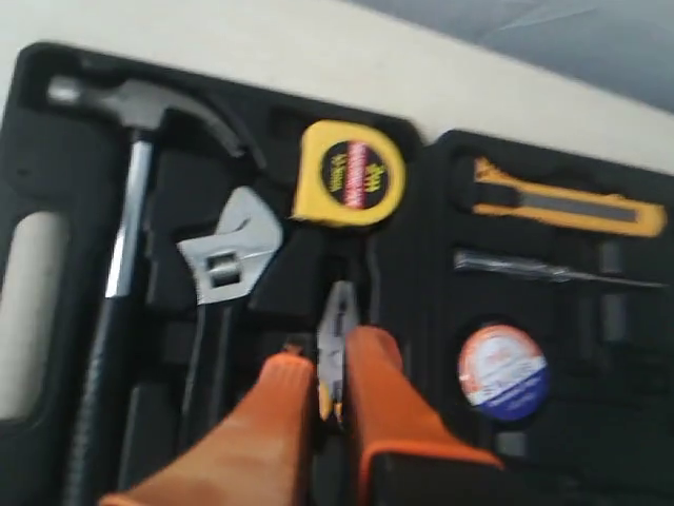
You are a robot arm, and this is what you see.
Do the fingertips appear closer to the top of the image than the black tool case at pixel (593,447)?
Yes.
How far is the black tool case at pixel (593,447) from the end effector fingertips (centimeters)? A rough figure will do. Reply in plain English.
I'd put it at 24 centimetres.
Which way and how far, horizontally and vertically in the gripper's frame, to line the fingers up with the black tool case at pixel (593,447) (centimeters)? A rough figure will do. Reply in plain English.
Move 14 centimetres to the right and 14 centimetres down.
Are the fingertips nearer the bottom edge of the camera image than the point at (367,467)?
No.
